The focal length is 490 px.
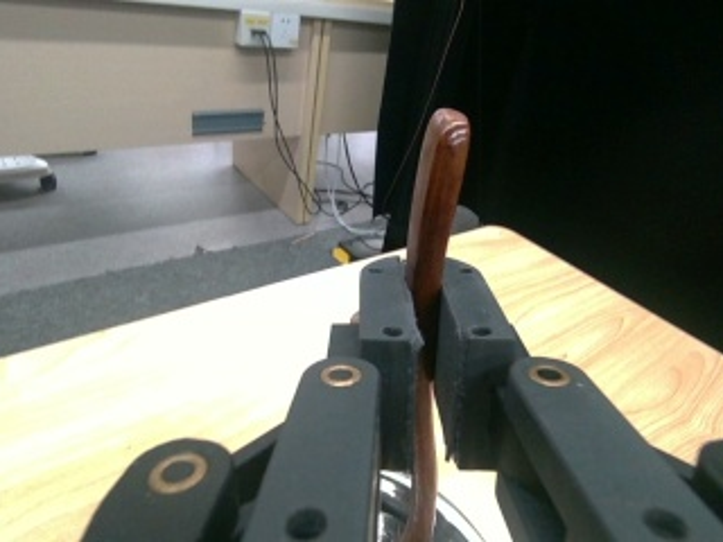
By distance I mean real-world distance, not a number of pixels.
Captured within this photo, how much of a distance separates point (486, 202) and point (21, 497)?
1473mm

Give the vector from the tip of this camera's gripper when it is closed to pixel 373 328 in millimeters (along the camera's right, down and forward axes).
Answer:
(-9, 2, -31)

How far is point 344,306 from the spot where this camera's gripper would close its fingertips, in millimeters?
287

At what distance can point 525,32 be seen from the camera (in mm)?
1309

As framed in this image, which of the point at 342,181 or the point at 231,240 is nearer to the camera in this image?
the point at 231,240

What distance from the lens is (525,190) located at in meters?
1.419

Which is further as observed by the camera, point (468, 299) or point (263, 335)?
point (263, 335)

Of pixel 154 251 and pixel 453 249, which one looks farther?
pixel 154 251

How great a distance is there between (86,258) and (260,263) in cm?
48.0

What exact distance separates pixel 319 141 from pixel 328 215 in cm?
29.6

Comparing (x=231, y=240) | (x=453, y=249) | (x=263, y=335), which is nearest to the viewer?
(x=263, y=335)

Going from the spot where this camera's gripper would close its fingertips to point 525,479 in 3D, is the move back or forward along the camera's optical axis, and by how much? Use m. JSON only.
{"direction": "back", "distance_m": 0.041}

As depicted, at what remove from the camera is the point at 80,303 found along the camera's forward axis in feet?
4.001

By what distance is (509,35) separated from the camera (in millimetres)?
1307

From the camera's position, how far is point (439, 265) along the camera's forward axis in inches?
3.72

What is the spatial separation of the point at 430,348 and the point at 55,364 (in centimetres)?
29.2

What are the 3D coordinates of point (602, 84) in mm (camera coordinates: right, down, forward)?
(577, -448, 1161)

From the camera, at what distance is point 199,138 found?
1.374 m

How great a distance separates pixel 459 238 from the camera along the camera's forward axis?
0.528 metres

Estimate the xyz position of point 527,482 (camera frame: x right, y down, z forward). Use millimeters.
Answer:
(25, 31, 72)

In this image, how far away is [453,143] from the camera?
8.4 centimetres

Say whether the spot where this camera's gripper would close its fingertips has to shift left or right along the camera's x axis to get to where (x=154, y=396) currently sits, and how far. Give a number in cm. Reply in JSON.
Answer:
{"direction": "left", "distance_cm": 13.6}

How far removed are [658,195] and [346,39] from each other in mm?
958

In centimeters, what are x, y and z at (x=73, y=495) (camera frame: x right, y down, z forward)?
(-14.1, 11.0, 23.9)

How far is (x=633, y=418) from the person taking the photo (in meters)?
0.338

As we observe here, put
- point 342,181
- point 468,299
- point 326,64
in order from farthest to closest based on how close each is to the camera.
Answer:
point 342,181 > point 326,64 > point 468,299

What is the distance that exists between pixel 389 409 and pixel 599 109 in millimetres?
1310
